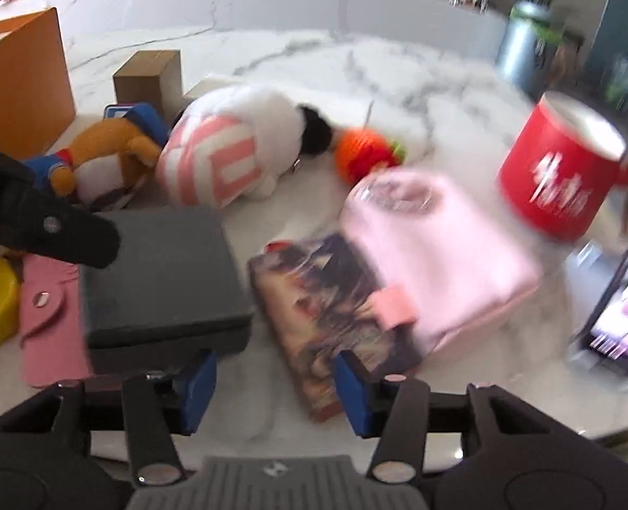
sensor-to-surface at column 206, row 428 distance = 16.3 cm
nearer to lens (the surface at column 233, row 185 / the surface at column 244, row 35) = the surface at column 233, row 185
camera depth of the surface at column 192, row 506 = 4.6 cm
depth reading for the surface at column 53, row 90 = 26.8 cm
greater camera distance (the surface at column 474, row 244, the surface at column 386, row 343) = the surface at column 474, row 244
